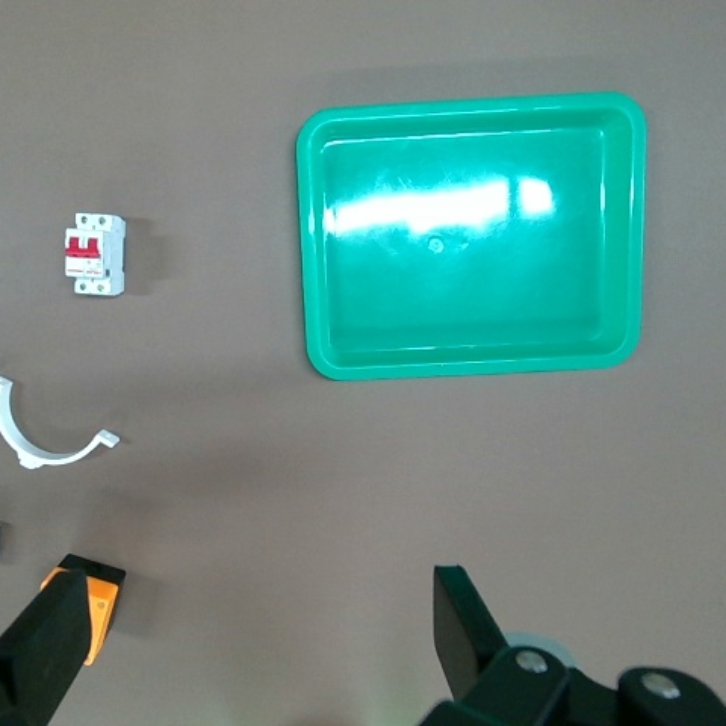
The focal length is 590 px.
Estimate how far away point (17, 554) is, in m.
0.66
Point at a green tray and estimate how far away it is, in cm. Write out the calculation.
Position in the image: (472, 227)
Endpoints: (301, 245), (642, 228)
Apparent span = sqrt((642 - 301)**2 + (245 - 228)**2) = 341 px
True span ~ 33.1 cm
Depth = focal length * true span / apparent span = 590 * 33.1 / 341 = 57.3 cm
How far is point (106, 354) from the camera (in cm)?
62.4
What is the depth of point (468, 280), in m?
0.60
